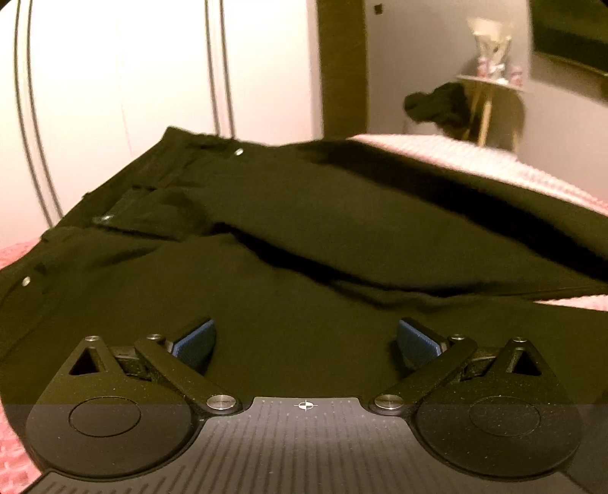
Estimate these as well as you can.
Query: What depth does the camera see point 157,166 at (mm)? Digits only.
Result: 324
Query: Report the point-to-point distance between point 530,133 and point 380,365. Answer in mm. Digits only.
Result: 1909
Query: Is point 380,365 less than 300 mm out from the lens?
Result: yep
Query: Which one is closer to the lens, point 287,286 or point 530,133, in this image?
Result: point 287,286
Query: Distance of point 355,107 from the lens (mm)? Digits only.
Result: 2262
